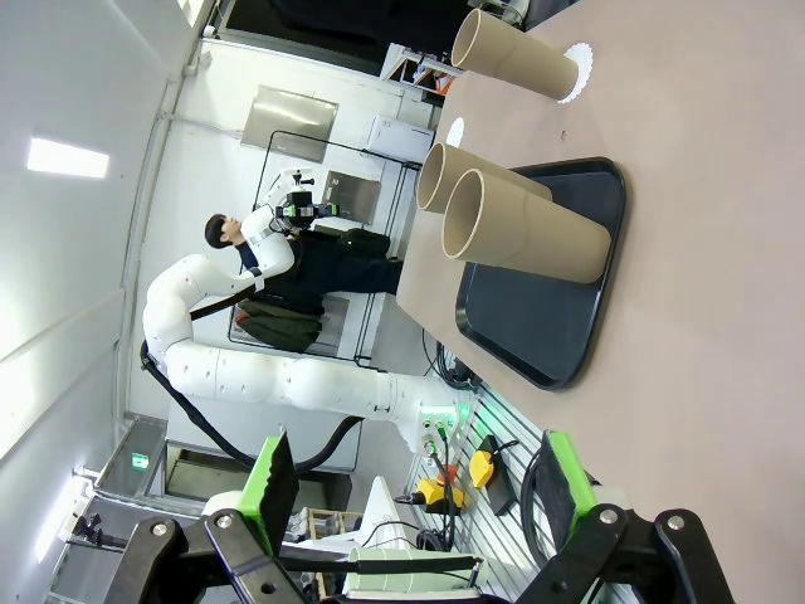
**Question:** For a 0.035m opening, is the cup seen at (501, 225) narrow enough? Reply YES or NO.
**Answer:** NO

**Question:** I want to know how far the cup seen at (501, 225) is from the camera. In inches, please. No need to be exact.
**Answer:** The cup seen at (501, 225) sits about 15in away.

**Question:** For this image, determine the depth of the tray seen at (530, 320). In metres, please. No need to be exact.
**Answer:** It's roughly 0.56m from the lens.

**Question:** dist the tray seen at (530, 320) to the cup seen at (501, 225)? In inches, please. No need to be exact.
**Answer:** It comes to 8in.

